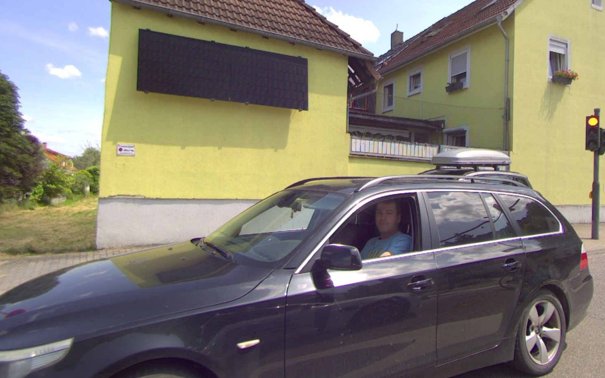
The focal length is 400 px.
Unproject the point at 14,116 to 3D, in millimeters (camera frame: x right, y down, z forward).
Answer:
(-22968, -5571, 32689)

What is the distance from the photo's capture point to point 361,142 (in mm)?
9793

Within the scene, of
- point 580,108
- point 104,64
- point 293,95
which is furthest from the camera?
point 580,108

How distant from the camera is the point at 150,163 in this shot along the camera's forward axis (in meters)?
7.73

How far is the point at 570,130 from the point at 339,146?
29.1ft

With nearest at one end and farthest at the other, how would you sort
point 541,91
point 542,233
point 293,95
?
point 542,233 < point 293,95 < point 541,91

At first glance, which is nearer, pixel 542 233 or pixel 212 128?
pixel 542 233

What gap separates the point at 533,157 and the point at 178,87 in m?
10.7

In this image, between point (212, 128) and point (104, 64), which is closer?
point (104, 64)

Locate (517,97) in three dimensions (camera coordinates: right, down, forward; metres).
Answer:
(6.53, -2.67, 12.03)

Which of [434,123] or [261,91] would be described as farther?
[434,123]

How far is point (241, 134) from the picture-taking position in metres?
8.40

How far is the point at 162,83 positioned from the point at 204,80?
2.57 feet

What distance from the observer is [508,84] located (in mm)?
11968

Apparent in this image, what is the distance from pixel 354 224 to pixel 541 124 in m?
11.1

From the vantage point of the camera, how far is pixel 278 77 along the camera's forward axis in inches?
337

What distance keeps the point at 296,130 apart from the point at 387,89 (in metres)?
11.8

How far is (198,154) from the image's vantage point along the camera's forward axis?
26.4ft

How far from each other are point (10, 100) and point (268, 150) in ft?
108

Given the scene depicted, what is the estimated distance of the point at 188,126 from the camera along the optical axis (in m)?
7.95

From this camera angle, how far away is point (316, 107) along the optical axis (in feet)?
29.9

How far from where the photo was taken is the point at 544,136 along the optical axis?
496 inches

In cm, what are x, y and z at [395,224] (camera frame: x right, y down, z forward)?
(89, 32, 384)
